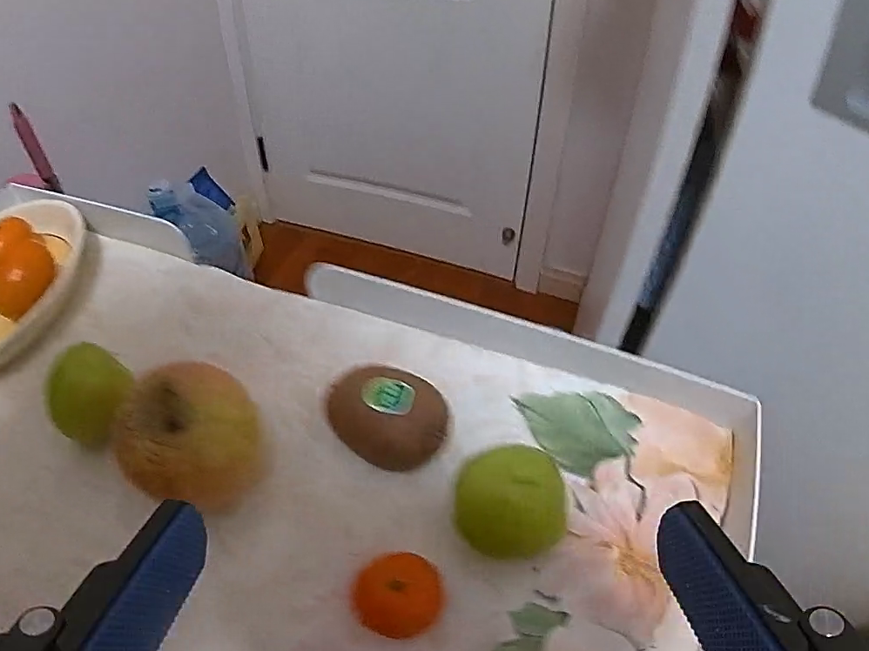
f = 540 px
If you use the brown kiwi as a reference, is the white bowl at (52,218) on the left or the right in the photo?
left
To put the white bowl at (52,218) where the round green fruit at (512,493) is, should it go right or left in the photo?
right
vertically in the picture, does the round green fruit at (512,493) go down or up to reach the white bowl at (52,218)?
up
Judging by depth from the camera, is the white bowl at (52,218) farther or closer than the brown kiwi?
farther
